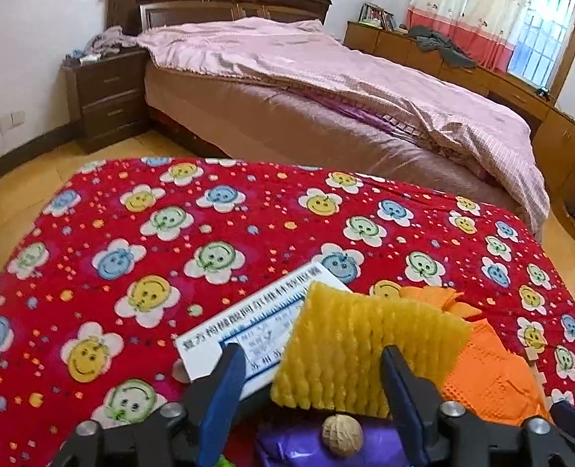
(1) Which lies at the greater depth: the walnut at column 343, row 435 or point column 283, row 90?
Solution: point column 283, row 90
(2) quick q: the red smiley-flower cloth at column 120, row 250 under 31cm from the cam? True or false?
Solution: true
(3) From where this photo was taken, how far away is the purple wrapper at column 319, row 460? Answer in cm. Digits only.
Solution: 9.4
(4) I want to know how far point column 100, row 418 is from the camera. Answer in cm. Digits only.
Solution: 11.1
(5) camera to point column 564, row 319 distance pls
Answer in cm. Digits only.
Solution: 20.0
